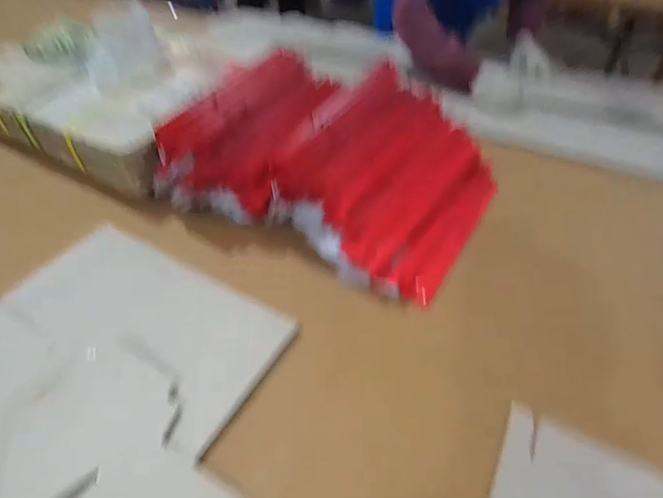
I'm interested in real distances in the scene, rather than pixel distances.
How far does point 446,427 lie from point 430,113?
1.726 ft

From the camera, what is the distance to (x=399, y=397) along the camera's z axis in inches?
19.73

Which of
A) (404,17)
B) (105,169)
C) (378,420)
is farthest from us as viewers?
(404,17)

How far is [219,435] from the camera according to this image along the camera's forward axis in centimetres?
44.4

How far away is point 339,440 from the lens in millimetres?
466

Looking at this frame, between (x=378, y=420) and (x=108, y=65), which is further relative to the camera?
(x=108, y=65)

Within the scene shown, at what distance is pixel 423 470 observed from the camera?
44.3 cm

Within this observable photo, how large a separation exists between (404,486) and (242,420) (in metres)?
0.187

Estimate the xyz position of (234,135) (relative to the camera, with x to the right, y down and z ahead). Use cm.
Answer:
(-14.9, -17.4, 63.0)

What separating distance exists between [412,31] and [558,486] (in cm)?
90.4

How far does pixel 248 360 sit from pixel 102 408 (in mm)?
159

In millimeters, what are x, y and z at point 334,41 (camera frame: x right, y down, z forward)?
(7, -580, 1150)

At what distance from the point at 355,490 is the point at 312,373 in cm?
13.6

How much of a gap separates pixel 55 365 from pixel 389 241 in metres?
0.431

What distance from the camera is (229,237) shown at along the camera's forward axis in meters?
0.669

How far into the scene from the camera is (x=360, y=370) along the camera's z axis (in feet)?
1.709

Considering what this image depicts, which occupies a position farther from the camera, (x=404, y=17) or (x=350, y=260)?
(x=404, y=17)

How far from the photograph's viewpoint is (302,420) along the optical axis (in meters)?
0.475

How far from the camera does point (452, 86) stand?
971mm

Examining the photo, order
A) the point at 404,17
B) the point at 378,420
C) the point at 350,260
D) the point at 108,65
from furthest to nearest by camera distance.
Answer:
the point at 404,17 > the point at 108,65 > the point at 350,260 > the point at 378,420

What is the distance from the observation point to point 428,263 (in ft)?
1.976

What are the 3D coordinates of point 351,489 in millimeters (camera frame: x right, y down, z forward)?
(21, 252, 431)

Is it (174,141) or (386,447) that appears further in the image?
(174,141)
